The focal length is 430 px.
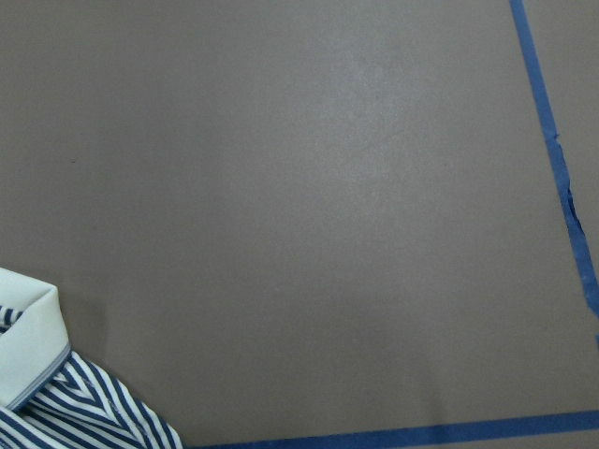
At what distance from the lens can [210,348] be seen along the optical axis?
0.845 feet

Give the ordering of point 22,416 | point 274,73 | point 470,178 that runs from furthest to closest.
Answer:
point 274,73, point 470,178, point 22,416

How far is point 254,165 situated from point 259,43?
0.097 meters

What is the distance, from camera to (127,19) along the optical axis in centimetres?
32.6

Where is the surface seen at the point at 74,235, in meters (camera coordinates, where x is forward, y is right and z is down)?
(0.279, -0.146, 0.008)

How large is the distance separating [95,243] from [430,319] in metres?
0.215

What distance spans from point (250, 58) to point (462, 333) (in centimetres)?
23.6

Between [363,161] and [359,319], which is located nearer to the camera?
[359,319]

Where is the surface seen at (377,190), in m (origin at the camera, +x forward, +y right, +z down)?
(0.286, 0.051, -0.022)

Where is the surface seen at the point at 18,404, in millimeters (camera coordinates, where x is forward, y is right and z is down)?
(239, -157, 101)

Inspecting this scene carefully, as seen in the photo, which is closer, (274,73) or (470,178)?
(470,178)

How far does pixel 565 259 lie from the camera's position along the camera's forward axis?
27.1 centimetres

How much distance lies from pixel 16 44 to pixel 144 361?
254 millimetres

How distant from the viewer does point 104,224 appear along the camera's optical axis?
0.281m

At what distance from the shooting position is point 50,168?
0.957 ft

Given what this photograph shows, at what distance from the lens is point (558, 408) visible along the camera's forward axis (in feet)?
0.809

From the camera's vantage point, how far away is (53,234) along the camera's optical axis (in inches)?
10.98

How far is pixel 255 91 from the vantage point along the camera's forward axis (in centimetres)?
30.7

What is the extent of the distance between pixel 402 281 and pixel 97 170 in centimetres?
21.3

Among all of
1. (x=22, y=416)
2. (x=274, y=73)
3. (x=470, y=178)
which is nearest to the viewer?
(x=22, y=416)

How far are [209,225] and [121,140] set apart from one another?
0.088m

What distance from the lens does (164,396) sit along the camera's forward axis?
0.821ft
